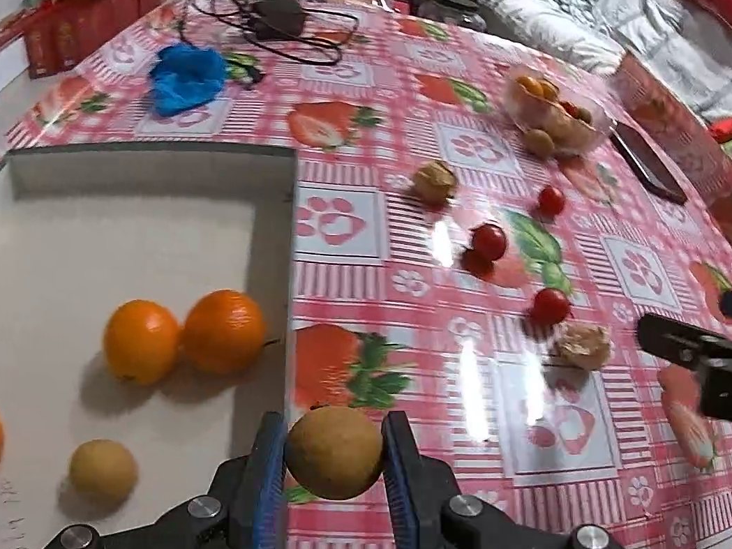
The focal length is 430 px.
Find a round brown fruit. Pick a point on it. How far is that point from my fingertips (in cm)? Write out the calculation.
Where the fingertips would meet: pixel (331, 429), depth ~ 13.1 cm
Round brown fruit: pixel (334, 453), depth ~ 9.8 cm
Forward = object depth - fingertip depth = 9.8 - 13.1 = -3.3 cm
Right of the fingertips ~ 0.1 cm
Down from the fingertips ~ -0.3 cm
Straight-line distance = sqrt(forward**2 + right**2 + down**2) = sqrt((-3.3)**2 + 0.1**2 + (-0.3)**2) = 3.3 cm
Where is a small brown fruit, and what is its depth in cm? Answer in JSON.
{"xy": [102, 470], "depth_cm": 13.3}
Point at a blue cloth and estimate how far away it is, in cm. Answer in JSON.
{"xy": [188, 76], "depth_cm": 34.5}
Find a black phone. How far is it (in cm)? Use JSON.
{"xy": [647, 164], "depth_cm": 38.7}
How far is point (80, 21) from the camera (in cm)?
141.1
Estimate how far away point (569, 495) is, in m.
0.170
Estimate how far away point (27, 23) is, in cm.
131.5
